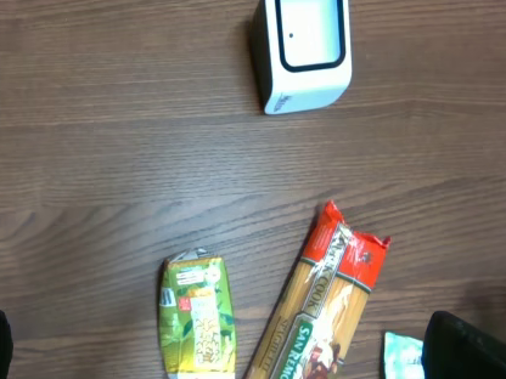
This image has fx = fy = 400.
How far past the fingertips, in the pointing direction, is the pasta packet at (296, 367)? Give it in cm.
Approximately 19.3 cm.

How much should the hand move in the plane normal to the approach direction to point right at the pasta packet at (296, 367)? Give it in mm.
Right: 79 mm and down: 242 mm.

